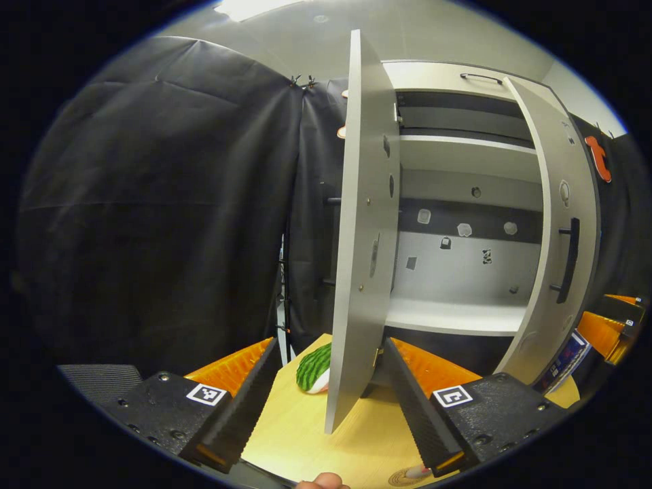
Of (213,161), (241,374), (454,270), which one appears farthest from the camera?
(454,270)

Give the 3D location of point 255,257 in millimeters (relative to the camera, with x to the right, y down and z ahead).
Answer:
(-238, 48, 705)

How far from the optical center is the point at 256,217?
68.9cm

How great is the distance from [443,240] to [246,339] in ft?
2.516

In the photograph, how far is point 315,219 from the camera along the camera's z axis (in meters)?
0.855

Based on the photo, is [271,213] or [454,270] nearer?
[454,270]

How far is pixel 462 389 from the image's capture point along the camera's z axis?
0.058 m

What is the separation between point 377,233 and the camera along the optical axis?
0.260 metres

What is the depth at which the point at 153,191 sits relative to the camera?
37.4 centimetres

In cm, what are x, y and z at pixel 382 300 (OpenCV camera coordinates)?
(9.6, 10.9, 35.0)

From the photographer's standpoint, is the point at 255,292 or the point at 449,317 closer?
the point at 449,317

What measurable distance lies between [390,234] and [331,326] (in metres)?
0.715

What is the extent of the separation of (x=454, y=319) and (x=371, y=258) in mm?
336

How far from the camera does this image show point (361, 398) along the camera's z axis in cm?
44.4

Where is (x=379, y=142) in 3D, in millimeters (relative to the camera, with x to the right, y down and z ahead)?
(65, -145, 238)

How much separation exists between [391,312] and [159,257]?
0.574 metres

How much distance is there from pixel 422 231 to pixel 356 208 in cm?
51.8

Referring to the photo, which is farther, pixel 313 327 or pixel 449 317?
pixel 313 327

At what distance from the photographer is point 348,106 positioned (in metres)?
0.173

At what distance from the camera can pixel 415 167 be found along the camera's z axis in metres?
0.589

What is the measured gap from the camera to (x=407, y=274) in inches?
25.75

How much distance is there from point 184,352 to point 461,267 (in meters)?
0.869

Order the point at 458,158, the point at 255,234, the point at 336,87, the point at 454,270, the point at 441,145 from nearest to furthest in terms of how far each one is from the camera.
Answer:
the point at 441,145 < the point at 458,158 < the point at 454,270 < the point at 255,234 < the point at 336,87
